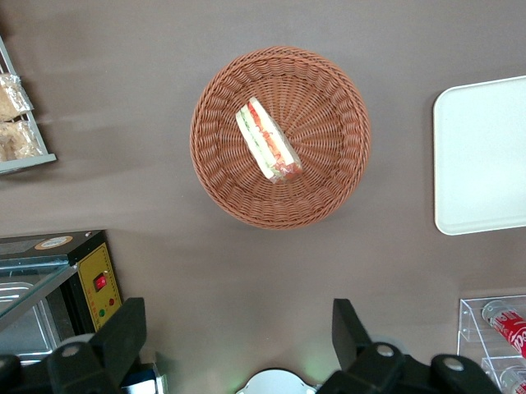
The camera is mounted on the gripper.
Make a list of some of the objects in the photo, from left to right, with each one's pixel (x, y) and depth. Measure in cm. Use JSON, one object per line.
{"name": "packaged bread", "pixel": [18, 140], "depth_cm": 55.2}
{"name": "white tray", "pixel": [34, 125], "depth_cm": 56.2}
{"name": "packaged bread", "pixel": [274, 154], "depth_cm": 45.9}
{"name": "brown wicker basket", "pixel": [320, 111], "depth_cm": 53.7}
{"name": "clear plastic bin", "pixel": [477, 341], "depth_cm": 65.8}
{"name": "white tray", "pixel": [480, 129], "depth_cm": 54.5}

